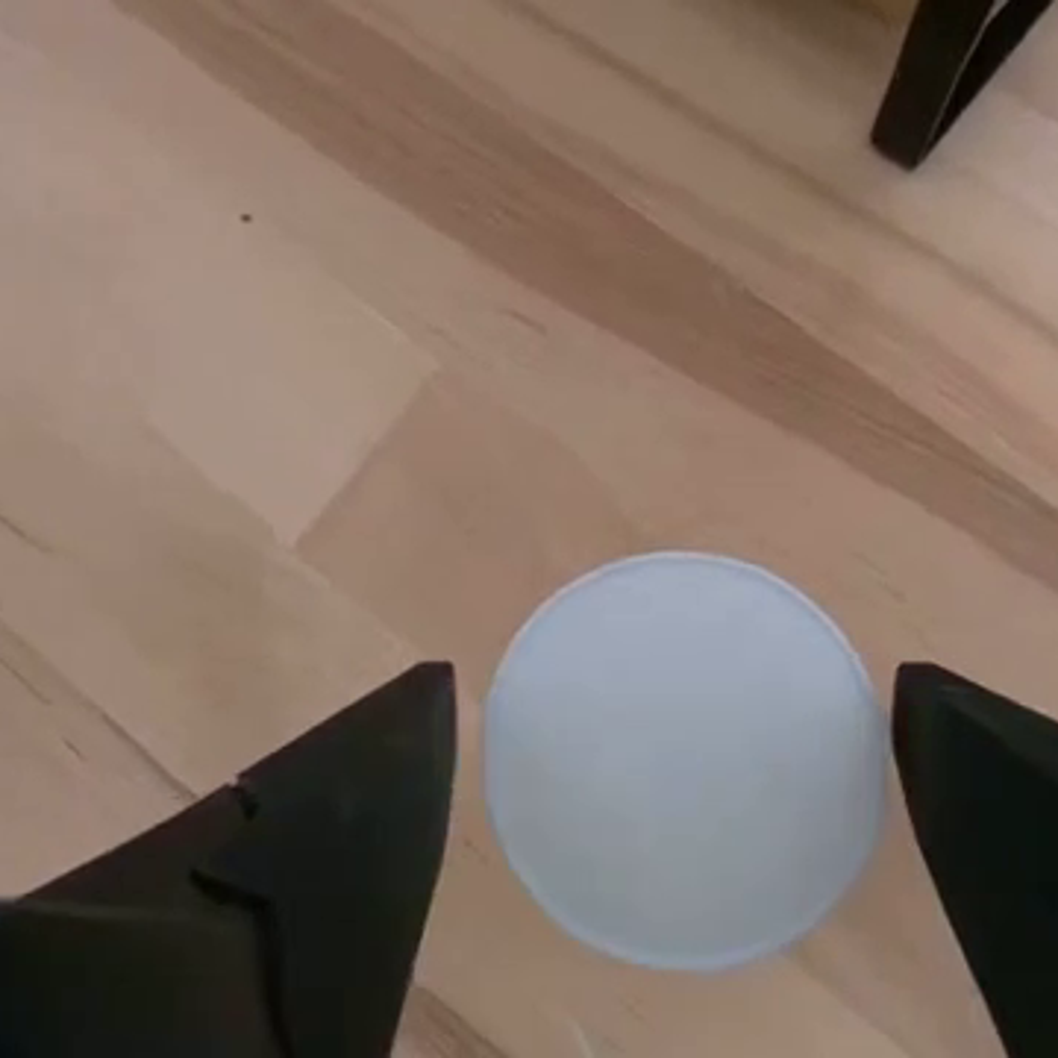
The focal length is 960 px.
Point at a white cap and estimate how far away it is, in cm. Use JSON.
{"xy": [683, 721], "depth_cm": 10.6}
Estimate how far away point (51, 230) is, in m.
0.197
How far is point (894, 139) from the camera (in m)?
0.182
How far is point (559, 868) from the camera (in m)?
0.105
